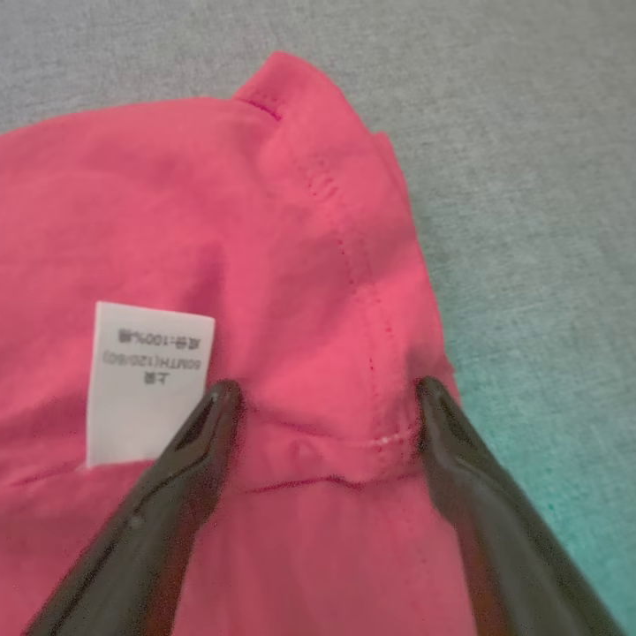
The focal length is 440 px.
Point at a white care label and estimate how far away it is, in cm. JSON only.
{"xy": [153, 343], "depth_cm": 9.2}
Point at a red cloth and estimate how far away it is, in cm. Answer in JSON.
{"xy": [215, 208], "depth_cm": 10.6}
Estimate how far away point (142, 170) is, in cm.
11.1
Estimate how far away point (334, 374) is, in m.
0.097
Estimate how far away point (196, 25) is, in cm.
14.9
